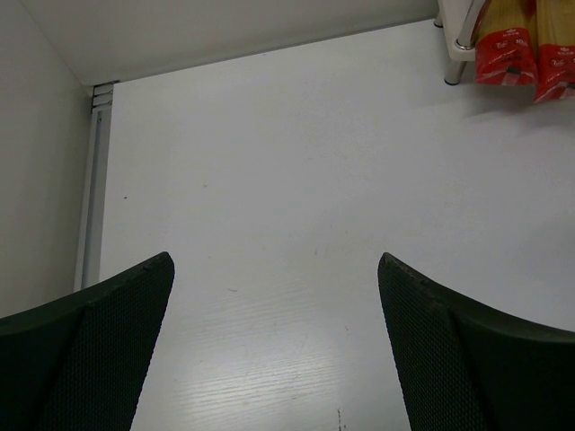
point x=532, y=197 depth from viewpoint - 473 mm
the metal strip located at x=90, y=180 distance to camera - 573 mm
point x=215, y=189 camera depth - 521 mm
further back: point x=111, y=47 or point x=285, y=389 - Point x=111, y=47
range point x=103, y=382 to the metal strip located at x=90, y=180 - 560 mm
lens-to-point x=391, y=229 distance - 466 mm
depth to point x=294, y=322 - 418 mm
